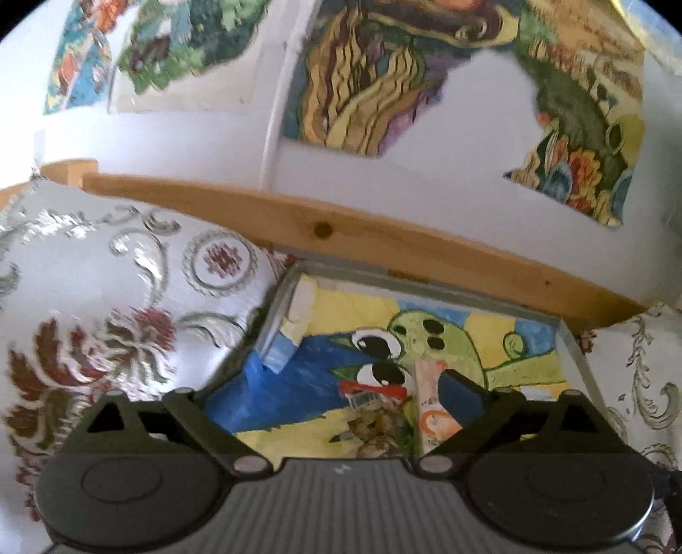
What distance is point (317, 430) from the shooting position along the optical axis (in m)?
0.227

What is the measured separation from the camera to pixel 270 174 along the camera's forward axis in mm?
374

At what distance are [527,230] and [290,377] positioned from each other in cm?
35.9

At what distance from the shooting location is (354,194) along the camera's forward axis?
381 mm

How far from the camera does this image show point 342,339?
0.307 meters

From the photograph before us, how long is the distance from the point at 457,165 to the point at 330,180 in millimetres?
161

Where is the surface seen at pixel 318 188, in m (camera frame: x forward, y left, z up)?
(0.379, 0.032, 0.135)

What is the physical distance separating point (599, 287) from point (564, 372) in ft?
0.459

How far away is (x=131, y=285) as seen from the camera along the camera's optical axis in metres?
0.207

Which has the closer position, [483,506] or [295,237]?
[483,506]

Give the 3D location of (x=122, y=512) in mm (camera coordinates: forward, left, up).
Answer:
(36, 40, -39)

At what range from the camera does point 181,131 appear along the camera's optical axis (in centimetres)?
35.1

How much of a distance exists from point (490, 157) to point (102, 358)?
1.498ft

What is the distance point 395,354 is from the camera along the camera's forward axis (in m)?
0.303

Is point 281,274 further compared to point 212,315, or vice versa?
point 281,274

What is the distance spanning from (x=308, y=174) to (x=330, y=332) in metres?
0.200

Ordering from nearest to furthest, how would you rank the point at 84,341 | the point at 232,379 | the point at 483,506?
the point at 483,506, the point at 232,379, the point at 84,341

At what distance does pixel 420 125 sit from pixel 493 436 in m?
0.368

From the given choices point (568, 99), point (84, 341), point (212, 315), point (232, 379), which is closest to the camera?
point (232, 379)

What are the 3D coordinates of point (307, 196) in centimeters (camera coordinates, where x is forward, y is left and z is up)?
(38.4, 4.7, 12.6)

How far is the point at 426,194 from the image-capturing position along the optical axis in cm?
37.4

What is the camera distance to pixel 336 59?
0.307 meters

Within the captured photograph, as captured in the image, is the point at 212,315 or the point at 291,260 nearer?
the point at 212,315
